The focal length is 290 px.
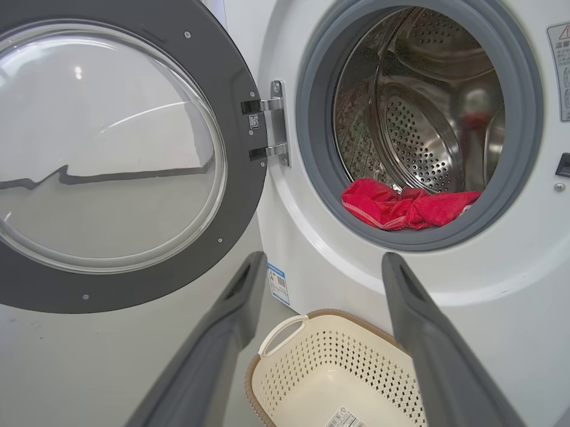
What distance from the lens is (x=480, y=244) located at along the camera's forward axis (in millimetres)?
329

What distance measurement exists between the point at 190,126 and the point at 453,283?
425 mm

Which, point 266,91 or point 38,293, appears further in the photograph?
point 266,91

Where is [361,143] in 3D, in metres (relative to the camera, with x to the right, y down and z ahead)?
(0.195, -0.180, 0.749)

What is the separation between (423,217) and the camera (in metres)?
0.42

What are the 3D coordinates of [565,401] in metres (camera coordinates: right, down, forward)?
(0.335, 0.225, 0.287)

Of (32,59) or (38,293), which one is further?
(38,293)

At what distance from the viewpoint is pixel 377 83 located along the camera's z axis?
0.75 metres

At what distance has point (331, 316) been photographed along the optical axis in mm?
541

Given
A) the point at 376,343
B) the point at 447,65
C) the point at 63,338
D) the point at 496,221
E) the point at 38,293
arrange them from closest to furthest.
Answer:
the point at 496,221 → the point at 38,293 → the point at 376,343 → the point at 447,65 → the point at 63,338

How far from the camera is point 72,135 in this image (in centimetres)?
37.1

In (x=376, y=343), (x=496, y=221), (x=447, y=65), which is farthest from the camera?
(x=447, y=65)

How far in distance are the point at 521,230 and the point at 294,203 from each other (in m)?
0.37

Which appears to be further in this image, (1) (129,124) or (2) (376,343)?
(2) (376,343)

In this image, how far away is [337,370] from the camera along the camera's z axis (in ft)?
1.87

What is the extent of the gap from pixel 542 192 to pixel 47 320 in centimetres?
111.9

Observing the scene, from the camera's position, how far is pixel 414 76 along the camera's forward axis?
0.66 m

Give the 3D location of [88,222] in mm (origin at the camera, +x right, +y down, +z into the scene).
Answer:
(-259, 13, 408)

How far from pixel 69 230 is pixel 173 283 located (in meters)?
0.16

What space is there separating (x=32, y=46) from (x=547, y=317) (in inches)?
24.53

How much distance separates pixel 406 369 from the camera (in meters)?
0.45

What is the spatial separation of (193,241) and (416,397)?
1.495 feet

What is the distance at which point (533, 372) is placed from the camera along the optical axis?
1.008 ft
